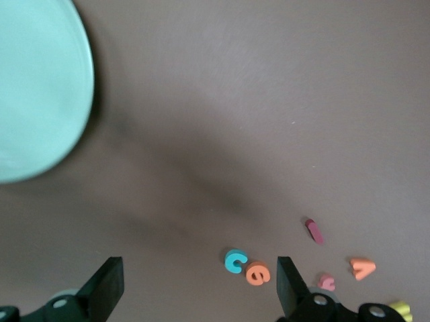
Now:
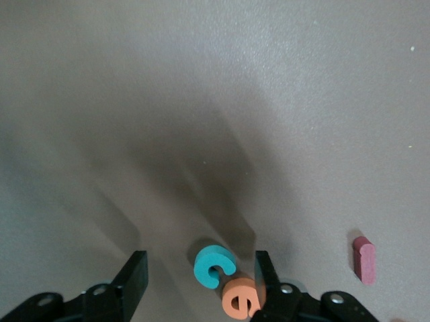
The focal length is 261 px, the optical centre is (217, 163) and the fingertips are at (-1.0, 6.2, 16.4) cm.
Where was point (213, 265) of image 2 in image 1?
[235, 260]
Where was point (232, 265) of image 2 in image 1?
[245, 257]
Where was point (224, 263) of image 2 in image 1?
[240, 258]
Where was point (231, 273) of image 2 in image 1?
[245, 261]
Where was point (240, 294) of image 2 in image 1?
[255, 270]
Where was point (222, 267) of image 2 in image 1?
[239, 260]
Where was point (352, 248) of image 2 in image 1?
[305, 226]
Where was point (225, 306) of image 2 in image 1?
[248, 279]
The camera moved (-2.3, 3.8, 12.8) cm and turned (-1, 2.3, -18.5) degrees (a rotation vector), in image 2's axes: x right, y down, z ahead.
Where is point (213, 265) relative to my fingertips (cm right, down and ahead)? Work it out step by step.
In image 1: (235, 260)
Lens distortion: small
Corrected for the turn = (235, 260) rotated by (1, -2.3, 18.5) degrees = (194, 254)
Disparity in x = 194 - 213 = -19 px
Pixels from centre = 194 - 217 = -23 px
Depth = (focal length * move right - pixels from centre * move ahead) / disparity = (261 * (-2.3) - (-23) * 12.8) / (-19) = (-600.3 - (-294.4)) / (-19) = -305.9 / (-19) = 16.1 cm
Right of the camera = (x - centre x) * depth / focal length = (213 - 217) * 16.1 / 261 = -0.2 cm
Down from the camera = (y - centre y) * depth / focal length = (265 - 163) * 16.1 / 261 = 6.3 cm
Offset = (right, down, depth) - fingertips = (-0.2, 6.3, 16.1) - (-1.0, 6.2, 16.4) = (0.8, 0.1, -0.3) cm
Between the fingers? yes
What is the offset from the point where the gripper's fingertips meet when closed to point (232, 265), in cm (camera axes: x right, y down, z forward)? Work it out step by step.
In image 1: (245, 257)
Lens distortion: small
Corrected for the turn = (245, 257) rotated by (1, -2.3, 18.5) degrees = (204, 254)
Disparity in x = 204 - 232 = -28 px
Pixels from centre = 204 - 217 = -13 px
Depth = (focal length * move right - pixels from centre * move ahead) / disparity = (261 * (-2.3) - (-13) * 12.8) / (-28) = (-600.3 - (-166.4)) / (-28) = -433.9 / (-28) = 15.5 cm
Right of the camera = (x - centre x) * depth / focal length = (232 - 217) * 15.5 / 261 = 0.9 cm
Down from the camera = (y - centre y) * depth / focal length = (265 - 163) * 15.5 / 261 = 6.1 cm
Offset = (right, down, depth) - fingertips = (0.9, 6.1, 15.5) - (-1.0, 6.2, 16.4) = (1.9, -0.1, -0.9) cm
Between the fingers? yes
